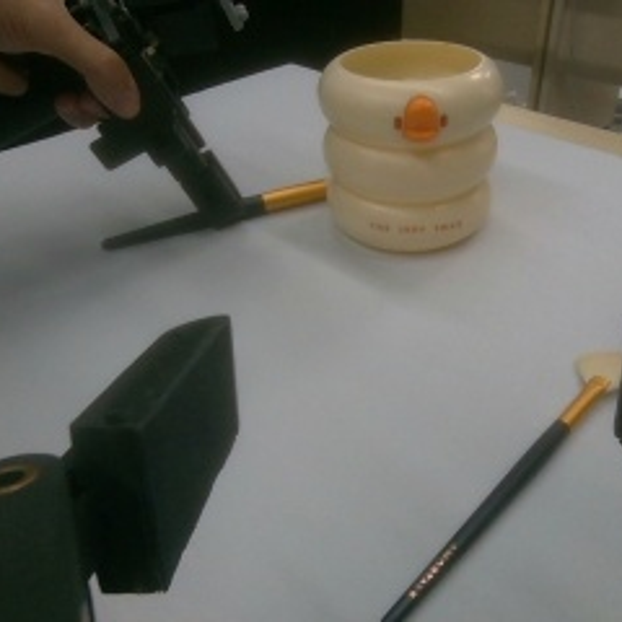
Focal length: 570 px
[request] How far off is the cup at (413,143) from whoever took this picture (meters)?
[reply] 0.287
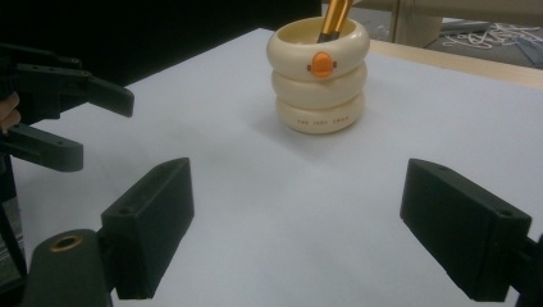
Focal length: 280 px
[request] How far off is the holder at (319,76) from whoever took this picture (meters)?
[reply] 0.250
